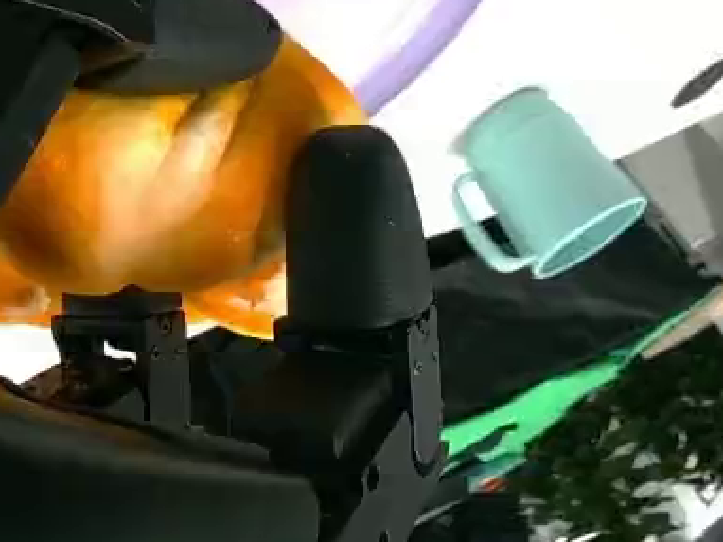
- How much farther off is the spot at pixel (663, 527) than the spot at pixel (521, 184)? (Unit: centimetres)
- ~362.8 cm
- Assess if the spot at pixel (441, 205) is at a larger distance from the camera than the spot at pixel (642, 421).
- no
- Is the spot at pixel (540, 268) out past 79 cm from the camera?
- no
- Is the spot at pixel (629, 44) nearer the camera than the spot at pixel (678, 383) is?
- yes
